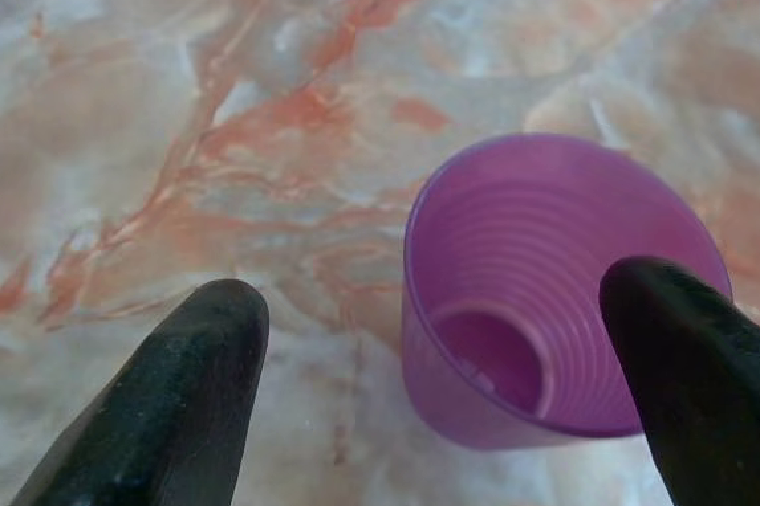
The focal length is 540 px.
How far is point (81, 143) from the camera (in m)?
0.223
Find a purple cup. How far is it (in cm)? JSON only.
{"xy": [556, 286], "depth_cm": 17.0}
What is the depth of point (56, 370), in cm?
17.9
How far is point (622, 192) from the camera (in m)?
0.136
